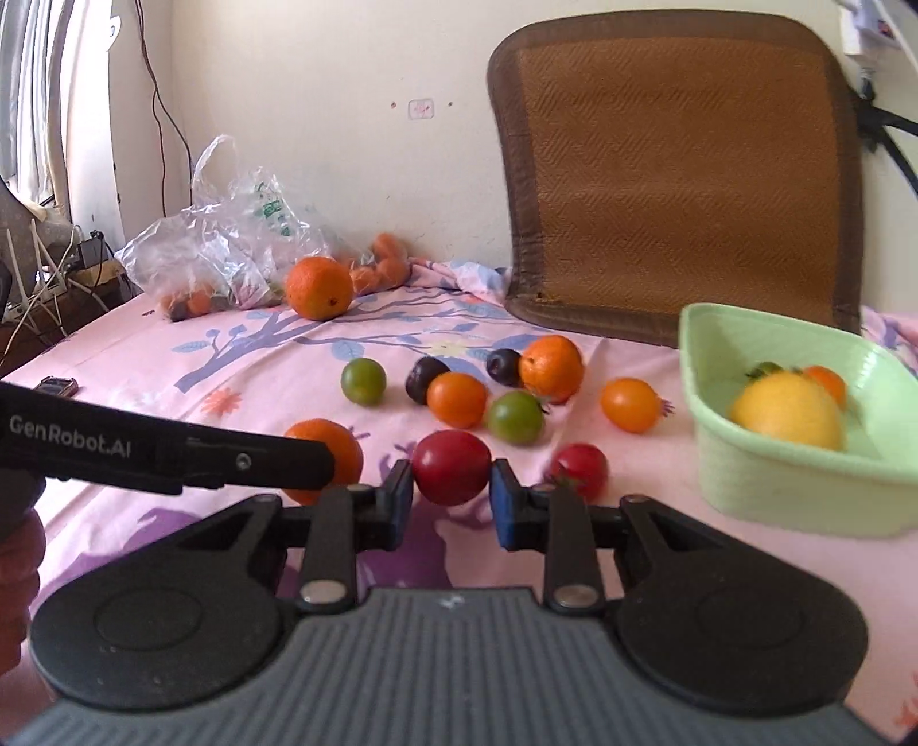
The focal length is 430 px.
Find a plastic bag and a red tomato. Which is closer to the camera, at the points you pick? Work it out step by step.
Plastic bag: at (228, 252), depth ≈ 46.4 cm
Red tomato: at (451, 465), depth ≈ 13.8 cm
Depths: 13.8 < 46.4
Closer: red tomato
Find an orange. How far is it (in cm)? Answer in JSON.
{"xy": [320, 288], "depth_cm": 38.3}
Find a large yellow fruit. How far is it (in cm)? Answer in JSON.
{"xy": [785, 405], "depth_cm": 13.6}
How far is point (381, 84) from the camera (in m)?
0.44
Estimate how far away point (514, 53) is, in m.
0.35
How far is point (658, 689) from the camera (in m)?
0.04
